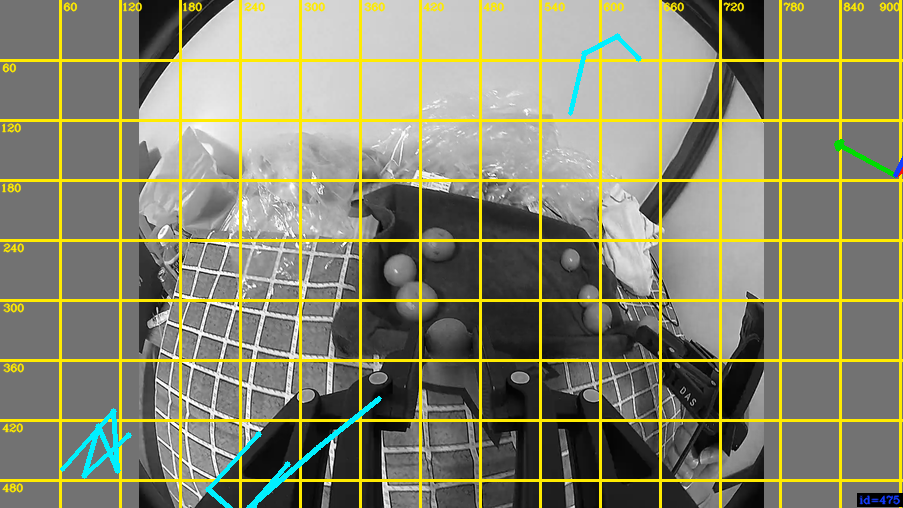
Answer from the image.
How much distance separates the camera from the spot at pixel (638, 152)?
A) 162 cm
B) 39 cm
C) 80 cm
B)

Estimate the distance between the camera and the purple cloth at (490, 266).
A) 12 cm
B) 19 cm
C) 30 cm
C)

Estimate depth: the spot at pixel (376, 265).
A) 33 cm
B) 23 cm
B)

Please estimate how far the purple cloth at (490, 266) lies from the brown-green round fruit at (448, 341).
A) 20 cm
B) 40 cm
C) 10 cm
A)

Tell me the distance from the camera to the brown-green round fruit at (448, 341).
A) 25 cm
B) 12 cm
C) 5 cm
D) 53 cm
B)

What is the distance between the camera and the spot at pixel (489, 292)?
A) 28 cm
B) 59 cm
A)

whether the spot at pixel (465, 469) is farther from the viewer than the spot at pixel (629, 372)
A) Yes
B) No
B)

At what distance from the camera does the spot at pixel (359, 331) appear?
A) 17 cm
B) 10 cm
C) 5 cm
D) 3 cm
A)

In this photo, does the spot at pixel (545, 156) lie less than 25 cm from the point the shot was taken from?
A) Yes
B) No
B)

